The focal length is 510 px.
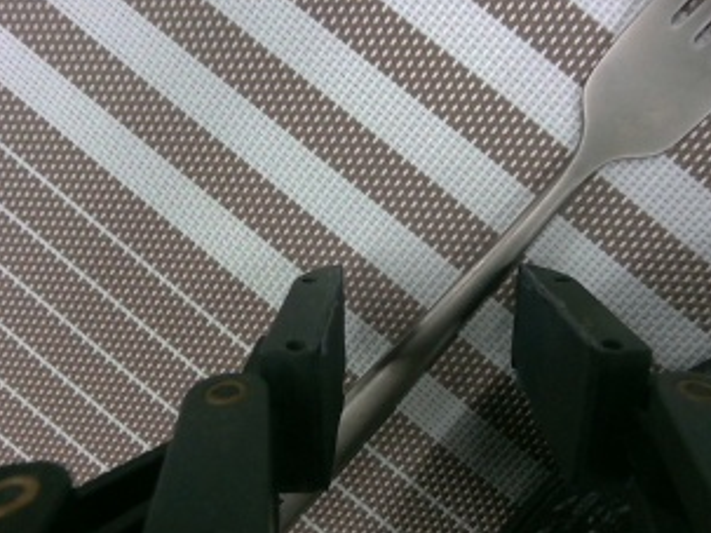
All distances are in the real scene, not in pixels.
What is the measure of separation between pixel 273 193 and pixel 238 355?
0.131 ft

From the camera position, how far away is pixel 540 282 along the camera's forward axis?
8.5 cm

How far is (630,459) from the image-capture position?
6.7 cm

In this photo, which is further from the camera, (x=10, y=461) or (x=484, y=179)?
(x=10, y=461)

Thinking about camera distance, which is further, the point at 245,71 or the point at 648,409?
the point at 245,71

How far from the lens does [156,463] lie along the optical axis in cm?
6.6

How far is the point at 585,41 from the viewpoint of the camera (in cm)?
10.3

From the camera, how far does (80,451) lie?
13.6cm

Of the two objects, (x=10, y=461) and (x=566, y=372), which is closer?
(x=566, y=372)

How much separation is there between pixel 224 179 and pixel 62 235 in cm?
4.4

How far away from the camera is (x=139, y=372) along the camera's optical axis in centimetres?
13.0

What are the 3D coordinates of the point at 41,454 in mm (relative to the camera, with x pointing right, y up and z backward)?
(-83, -50, -139)

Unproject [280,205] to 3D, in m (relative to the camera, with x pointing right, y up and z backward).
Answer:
(-0.017, 0.014, -0.119)

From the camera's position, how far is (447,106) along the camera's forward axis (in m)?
0.110

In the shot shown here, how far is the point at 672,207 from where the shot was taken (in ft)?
0.337

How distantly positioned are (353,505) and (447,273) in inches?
2.44

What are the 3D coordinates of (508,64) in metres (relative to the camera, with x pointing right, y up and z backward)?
(0.033, 0.043, -0.106)

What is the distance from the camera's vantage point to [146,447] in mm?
132

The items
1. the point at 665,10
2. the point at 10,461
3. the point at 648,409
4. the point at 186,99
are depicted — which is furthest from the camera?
the point at 10,461

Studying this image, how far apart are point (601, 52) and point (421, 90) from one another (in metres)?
0.038

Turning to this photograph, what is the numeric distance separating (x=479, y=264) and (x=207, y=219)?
0.064 m

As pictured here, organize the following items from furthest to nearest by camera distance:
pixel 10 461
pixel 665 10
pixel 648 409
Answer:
pixel 10 461 > pixel 665 10 > pixel 648 409

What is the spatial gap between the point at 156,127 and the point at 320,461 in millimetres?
88
